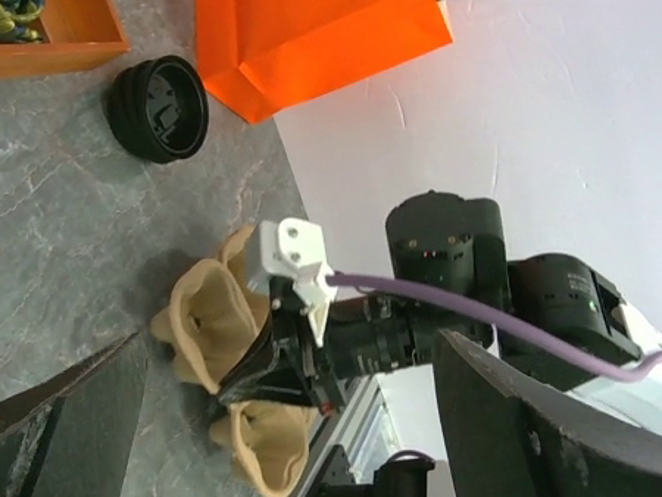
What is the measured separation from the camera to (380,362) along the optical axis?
39.7 cm

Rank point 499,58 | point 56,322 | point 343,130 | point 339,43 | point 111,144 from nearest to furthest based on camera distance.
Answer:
point 56,322 → point 111,144 → point 339,43 → point 499,58 → point 343,130

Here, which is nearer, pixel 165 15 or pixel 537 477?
pixel 537 477

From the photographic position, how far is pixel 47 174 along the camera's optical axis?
41.9 cm

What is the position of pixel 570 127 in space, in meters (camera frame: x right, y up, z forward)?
(0.305, 0.155, 0.763)

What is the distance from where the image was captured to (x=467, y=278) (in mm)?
357

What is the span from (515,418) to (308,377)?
0.31 metres

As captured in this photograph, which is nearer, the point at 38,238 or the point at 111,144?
the point at 38,238

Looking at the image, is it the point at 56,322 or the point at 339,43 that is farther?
the point at 339,43

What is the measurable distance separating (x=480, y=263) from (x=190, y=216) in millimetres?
325

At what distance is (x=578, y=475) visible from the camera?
74 mm

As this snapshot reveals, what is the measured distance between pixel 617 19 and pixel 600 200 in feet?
0.72

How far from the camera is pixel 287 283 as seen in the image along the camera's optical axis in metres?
0.34

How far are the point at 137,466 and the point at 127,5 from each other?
0.43 meters

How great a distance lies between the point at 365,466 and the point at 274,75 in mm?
548

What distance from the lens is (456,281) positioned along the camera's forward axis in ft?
1.16

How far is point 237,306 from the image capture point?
1.691 feet

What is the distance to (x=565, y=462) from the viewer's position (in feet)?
0.26

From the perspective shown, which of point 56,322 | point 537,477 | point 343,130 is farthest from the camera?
point 343,130

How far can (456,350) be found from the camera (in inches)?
5.04

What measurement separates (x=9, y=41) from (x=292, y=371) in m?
0.29

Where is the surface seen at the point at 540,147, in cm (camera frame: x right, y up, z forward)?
(27.4, 13.1, 77.9)

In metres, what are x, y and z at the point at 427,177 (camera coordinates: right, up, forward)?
(0.135, 0.100, 0.830)
